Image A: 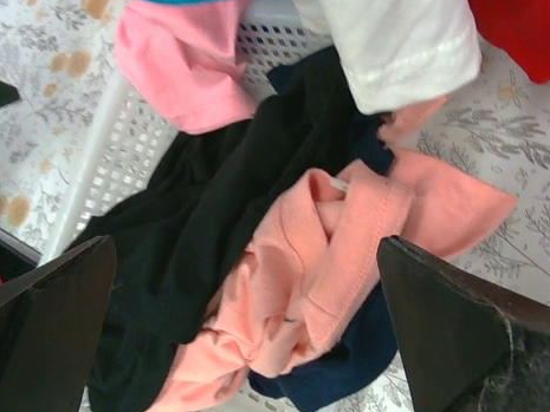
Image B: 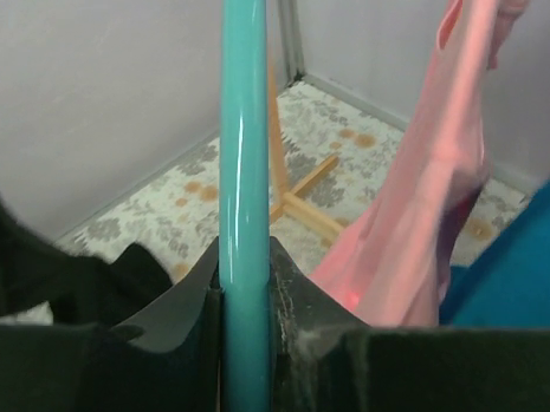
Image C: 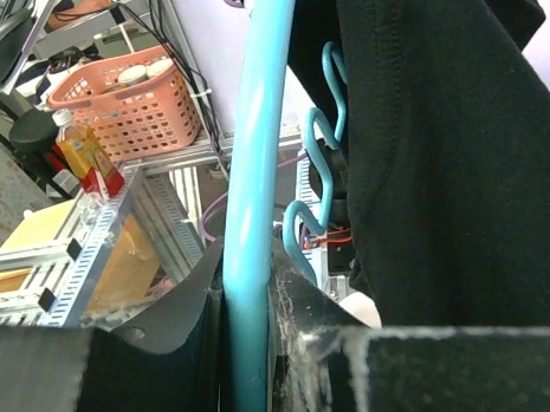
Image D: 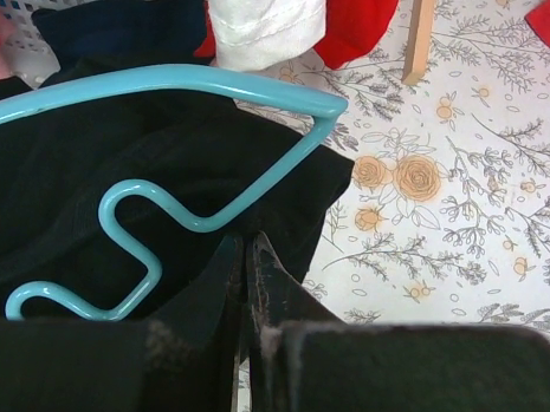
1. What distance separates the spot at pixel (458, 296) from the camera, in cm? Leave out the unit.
37.4
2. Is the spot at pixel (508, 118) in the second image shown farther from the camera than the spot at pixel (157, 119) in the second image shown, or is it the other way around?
spot at pixel (157, 119) in the second image shown
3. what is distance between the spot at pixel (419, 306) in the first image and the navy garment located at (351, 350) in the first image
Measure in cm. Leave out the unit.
12.5
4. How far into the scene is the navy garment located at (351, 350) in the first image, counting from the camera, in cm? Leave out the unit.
23.4
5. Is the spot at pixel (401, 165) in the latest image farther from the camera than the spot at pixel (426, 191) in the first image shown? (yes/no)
yes
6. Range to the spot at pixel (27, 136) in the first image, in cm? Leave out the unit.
58.4
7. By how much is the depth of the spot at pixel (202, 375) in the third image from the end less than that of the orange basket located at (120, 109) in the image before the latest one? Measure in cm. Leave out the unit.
79.6
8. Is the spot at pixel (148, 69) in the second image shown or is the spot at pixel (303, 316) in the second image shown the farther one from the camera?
spot at pixel (148, 69) in the second image shown
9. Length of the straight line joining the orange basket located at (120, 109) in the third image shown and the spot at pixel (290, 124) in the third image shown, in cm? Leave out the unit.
33.0
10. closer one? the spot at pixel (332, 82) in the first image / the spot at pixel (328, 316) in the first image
spot at pixel (328, 316) in the first image
